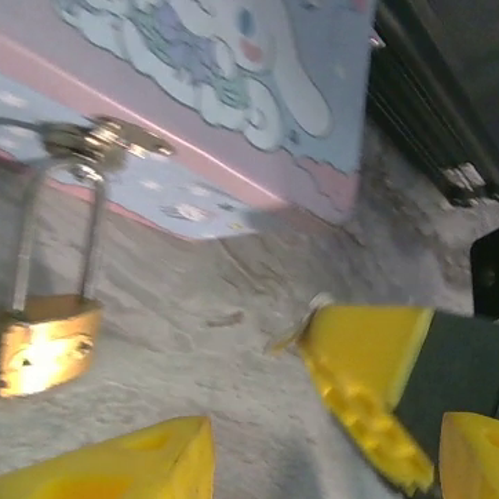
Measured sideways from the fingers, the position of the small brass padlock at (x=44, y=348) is 8.1cm left.
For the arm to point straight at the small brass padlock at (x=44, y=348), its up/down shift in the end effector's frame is 2.4cm down.
